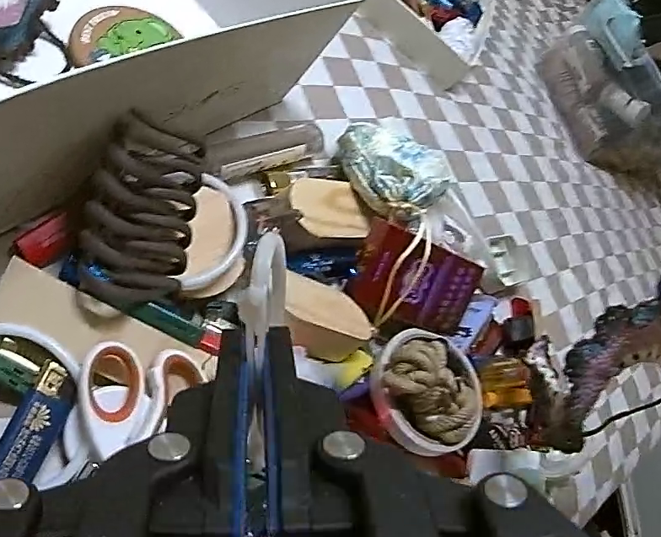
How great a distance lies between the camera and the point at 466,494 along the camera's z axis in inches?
3.08

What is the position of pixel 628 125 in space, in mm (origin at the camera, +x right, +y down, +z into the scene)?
(476, -206, 695)

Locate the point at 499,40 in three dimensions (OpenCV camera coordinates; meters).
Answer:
(0.285, -0.355, 0.750)

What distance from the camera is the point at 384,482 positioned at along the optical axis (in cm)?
7.6

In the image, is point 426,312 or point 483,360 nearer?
point 426,312

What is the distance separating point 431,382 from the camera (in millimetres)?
301

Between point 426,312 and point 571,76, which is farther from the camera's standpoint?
point 571,76

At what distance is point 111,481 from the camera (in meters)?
0.069

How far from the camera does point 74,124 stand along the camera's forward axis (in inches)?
7.80

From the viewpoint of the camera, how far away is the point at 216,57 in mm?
245

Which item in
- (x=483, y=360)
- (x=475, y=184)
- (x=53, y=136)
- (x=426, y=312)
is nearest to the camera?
(x=53, y=136)

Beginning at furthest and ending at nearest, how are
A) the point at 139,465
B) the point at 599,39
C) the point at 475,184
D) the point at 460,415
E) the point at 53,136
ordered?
the point at 599,39
the point at 475,184
the point at 460,415
the point at 53,136
the point at 139,465

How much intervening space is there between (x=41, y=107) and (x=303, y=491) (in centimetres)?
17.0

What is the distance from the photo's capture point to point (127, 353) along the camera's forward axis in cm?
22.2

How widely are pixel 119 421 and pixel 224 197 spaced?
0.483 feet

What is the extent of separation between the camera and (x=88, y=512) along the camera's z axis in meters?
0.063

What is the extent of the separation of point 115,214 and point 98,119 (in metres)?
0.046

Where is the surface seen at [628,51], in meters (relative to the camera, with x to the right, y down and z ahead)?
(0.464, -0.306, 0.640)

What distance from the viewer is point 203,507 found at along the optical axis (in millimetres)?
72

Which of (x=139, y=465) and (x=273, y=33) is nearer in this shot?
(x=139, y=465)

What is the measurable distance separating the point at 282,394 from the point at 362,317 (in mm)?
228

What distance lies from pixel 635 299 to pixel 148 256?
0.654 metres

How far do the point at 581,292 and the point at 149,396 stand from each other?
498 mm
